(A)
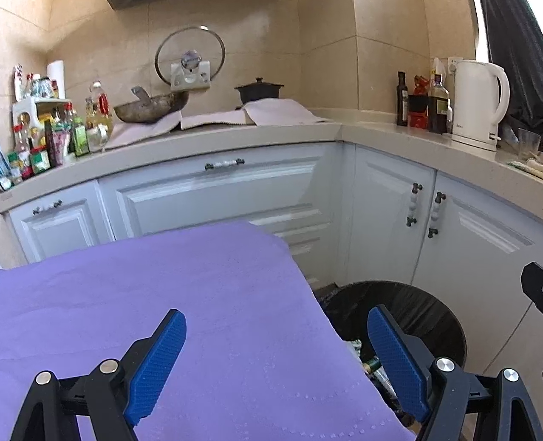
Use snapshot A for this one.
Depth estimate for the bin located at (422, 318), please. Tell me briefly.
15.0 inches or so.
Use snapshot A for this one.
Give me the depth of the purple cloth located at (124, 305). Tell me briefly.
12.3 inches.
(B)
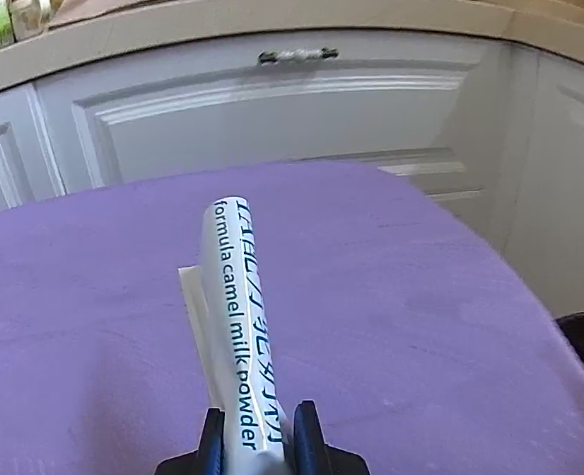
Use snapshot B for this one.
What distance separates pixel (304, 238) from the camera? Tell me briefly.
Roughly 11.6 inches.
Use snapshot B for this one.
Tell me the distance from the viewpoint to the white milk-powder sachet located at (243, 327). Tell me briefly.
Maybe 4.5 inches.
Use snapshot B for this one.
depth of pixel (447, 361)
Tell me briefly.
It's roughly 7.8 inches from the lens.
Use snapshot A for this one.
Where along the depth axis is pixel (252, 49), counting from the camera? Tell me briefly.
It's about 43.2 inches away.
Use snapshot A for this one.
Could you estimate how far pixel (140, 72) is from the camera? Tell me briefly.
Maybe 38.3 inches.
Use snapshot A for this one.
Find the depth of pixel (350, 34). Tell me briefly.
It's roughly 31.1 inches from the lens.
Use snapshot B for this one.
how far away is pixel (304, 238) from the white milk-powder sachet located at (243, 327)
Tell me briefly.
~7.1 inches
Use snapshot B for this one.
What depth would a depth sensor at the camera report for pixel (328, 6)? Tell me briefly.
Estimated at 22.3 inches.
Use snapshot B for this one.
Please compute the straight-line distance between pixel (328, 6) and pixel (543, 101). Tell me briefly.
Looks like 15.6 inches.
